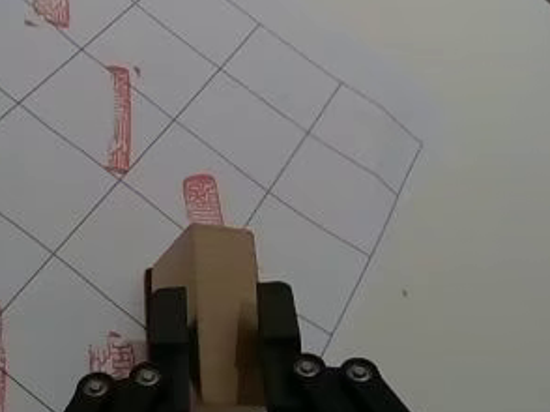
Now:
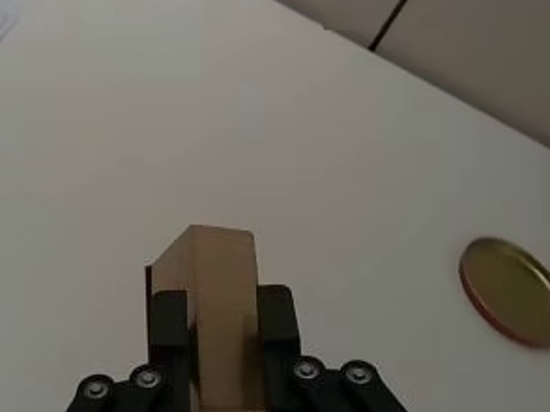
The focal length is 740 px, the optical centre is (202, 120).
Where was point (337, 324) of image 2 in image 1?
out of view
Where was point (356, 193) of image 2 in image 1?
out of view
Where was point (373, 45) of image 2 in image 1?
out of view
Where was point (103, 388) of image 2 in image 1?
on the gripper
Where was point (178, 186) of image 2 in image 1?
out of view
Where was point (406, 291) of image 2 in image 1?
out of view
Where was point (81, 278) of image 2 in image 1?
out of view
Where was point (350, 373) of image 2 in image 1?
on the gripper
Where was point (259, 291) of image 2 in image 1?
on the gripper
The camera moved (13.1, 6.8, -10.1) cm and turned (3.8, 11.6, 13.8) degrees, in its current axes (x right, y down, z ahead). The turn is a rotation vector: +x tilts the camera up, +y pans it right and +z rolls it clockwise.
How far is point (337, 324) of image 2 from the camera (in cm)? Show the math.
In image 1: out of view, so can't triangulate
Estimated depth ≈ 33.1 cm
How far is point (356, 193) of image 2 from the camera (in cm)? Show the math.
In image 1: out of view, so can't triangulate
Estimated depth ≈ 39.5 cm
